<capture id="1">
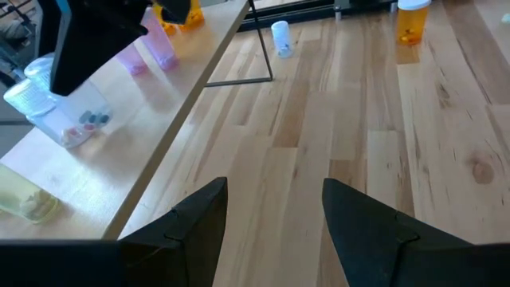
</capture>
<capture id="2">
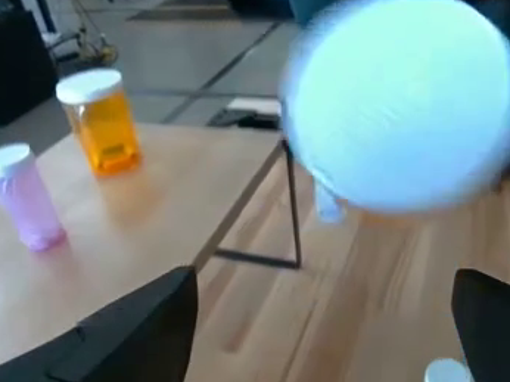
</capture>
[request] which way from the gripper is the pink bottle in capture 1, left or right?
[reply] left
